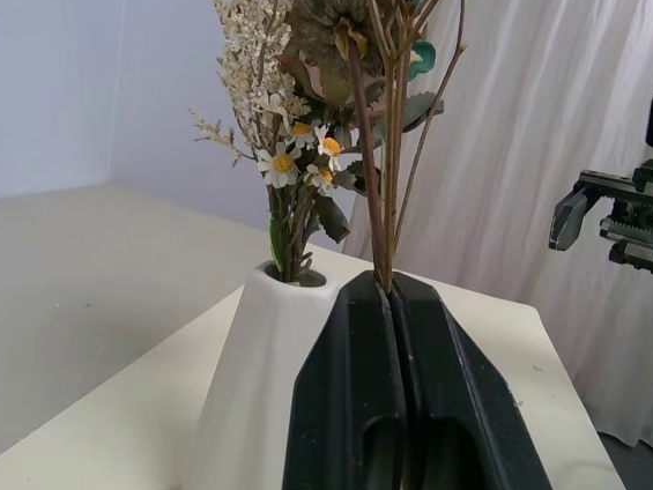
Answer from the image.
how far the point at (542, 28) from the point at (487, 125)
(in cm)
It's about 29.5 cm.

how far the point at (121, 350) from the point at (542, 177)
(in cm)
It's about 126.6 cm.

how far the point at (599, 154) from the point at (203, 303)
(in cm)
It's about 124.9 cm.

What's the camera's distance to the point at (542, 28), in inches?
Its depth is about 49.3 in.

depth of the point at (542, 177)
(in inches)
Roughly 51.7 in.

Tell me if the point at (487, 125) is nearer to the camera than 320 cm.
yes

